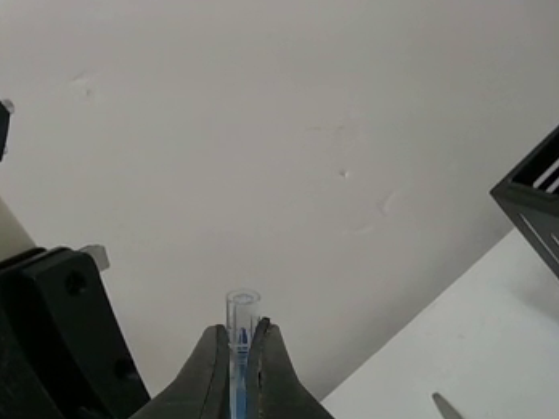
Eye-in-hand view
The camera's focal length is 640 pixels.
(1) which one closer to camera, pixel (336, 175) or pixel (543, 414)?
Solution: pixel (543, 414)
(2) I want to know how far pixel (424, 392) is from the camera. (in cm) Just the number.
Solution: 61
(3) In this picture, how far from the camera is pixel (294, 65), in cm? Just the number.
Solution: 69
(4) Verify: pixel (405, 143) has smaller depth from the camera than pixel (408, 394). Return a boolean.
Solution: False
(5) Measure the straight-line distance from pixel (405, 143) to pixel (408, 394). (in cm) Just the number.
Solution: 27
(6) Please report the distance between the lens and pixel (264, 26). (in cm) Just the number.
Solution: 68
